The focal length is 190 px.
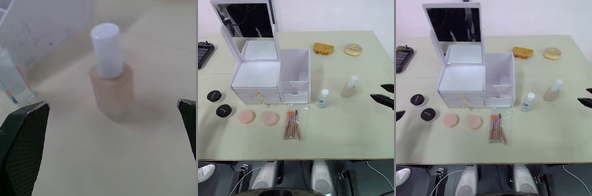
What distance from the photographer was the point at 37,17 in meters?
0.273

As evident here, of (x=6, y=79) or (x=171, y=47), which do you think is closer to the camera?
(x=6, y=79)

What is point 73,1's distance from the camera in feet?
1.024

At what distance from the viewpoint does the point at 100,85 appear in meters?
0.186

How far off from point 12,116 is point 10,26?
0.718 ft

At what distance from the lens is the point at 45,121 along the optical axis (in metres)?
0.097

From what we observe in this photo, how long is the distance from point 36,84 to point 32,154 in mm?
214

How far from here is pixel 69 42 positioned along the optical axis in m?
0.326

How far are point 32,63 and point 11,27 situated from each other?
0.067 metres

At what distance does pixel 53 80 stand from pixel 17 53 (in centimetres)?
6.6

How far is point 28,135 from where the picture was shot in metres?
0.072

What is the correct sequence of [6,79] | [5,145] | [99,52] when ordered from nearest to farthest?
[5,145], [99,52], [6,79]

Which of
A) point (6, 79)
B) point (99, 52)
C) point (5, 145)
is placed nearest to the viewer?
point (5, 145)

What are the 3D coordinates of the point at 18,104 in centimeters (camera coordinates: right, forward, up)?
(-10.2, 25.1, -0.8)

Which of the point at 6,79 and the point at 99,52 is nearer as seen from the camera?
the point at 99,52

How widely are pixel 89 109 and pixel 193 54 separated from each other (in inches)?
6.26

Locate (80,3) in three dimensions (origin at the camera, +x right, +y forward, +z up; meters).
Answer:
(-0.031, 0.325, 0.164)

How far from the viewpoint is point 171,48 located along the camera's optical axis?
0.891ft

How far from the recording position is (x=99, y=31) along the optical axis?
15.2 cm

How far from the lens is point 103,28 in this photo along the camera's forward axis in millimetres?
153

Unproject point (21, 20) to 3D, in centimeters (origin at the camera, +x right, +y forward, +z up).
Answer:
(-10.3, 25.6, 10.4)

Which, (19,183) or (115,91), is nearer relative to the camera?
(19,183)

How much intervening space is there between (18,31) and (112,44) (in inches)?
6.65
